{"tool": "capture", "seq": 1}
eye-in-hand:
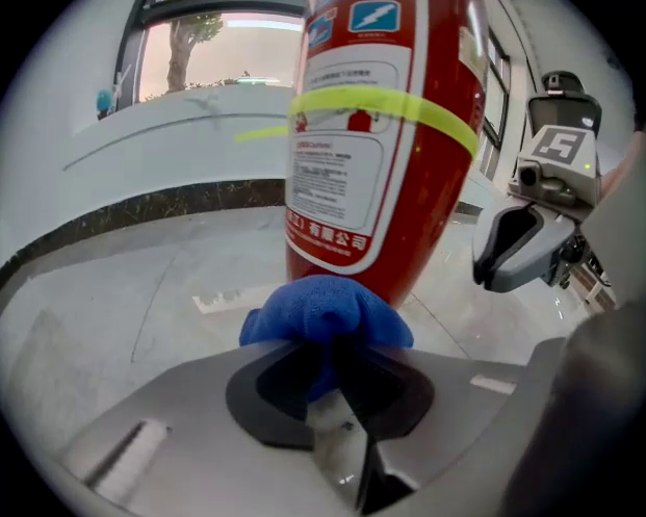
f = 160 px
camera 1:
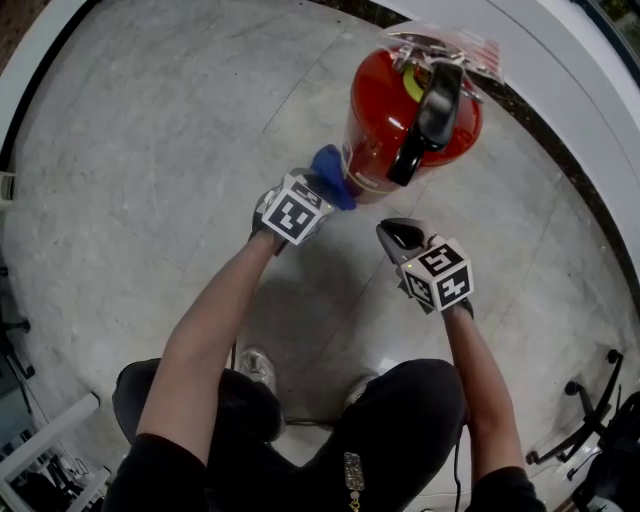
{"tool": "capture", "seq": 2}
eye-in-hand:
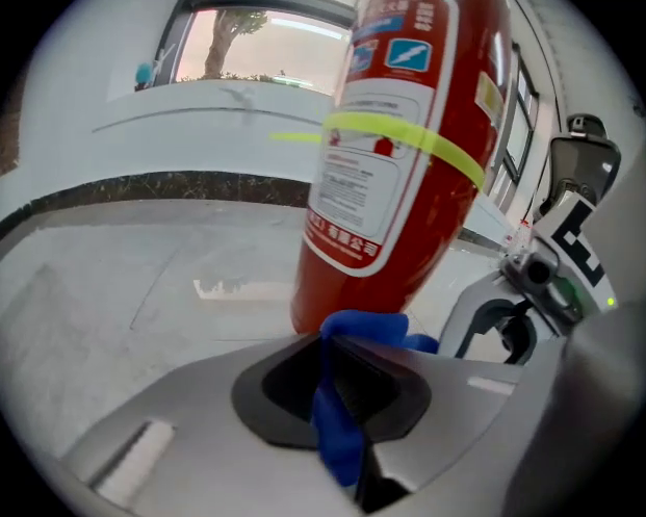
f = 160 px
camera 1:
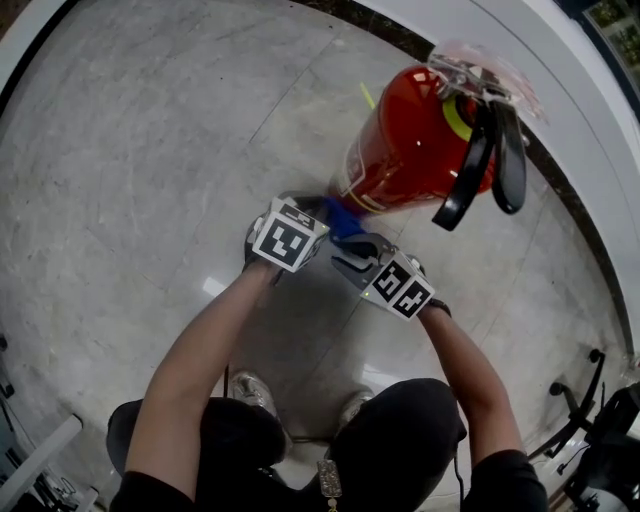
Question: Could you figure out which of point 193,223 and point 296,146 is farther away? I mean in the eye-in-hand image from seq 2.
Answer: Depth comparison of point 193,223 and point 296,146: the farther is point 296,146.

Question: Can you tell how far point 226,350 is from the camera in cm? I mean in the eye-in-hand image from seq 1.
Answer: Point 226,350 sits 13.8 cm from the camera.

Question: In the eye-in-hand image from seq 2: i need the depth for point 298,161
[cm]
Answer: The distance between the camera and point 298,161 comes out to 46.0 cm.

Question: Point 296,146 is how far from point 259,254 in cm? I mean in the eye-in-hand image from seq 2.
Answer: Measured point to point, point 259,254 and point 296,146 are 38.0 cm apart.

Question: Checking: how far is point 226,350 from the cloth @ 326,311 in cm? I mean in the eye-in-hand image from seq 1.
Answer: The distance from point 226,350 to the cloth @ 326,311 is 13.6 cm.

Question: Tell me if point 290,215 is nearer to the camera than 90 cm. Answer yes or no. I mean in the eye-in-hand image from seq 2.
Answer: Yes

